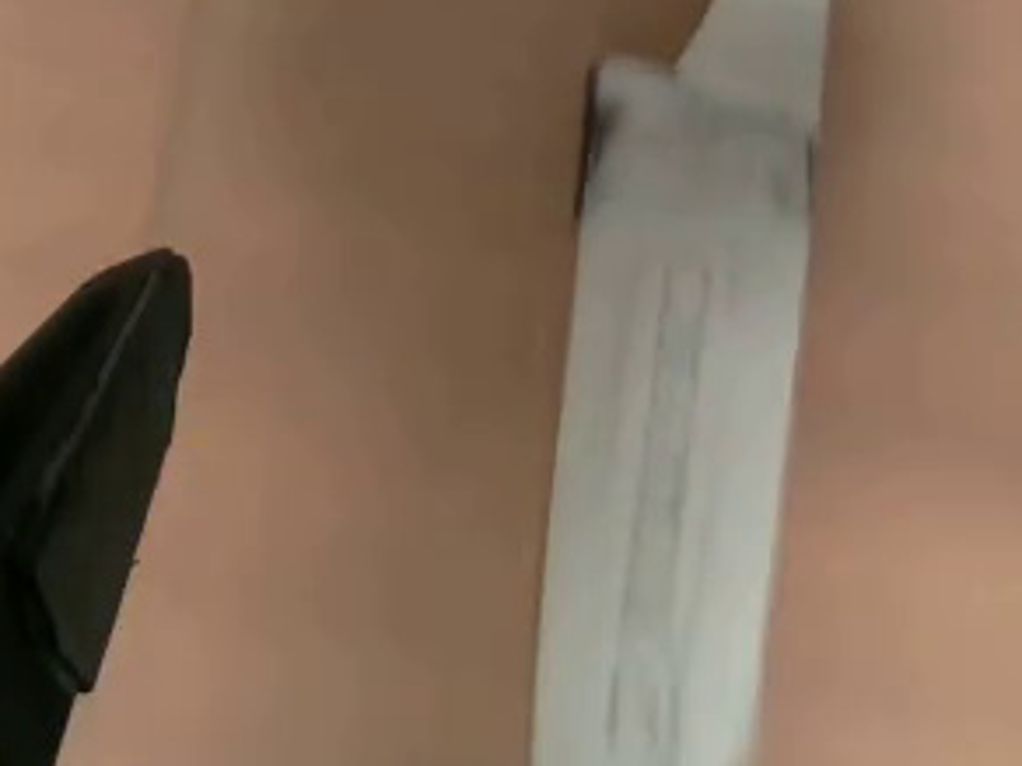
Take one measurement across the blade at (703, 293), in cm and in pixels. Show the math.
Physical size: about 4.3 cm
Edge pixels: (577, 279), (803, 305)
Size in the image = sqrt((803 - 577)^2 + (305 - 279)^2) = 227 px
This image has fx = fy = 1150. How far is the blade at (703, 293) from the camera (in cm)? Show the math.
Distance from the camera = focal length * physical size / size in the image = 1150 * 4.3 / 227 = 21.8 cm
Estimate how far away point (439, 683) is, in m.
0.209
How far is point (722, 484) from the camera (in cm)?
20.8
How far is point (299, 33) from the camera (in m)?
0.230
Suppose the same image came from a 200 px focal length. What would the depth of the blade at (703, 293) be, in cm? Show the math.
Distance from the camera = focal length * physical size / size in the image = 200 * 4.3 / 227 = 3.8 cm
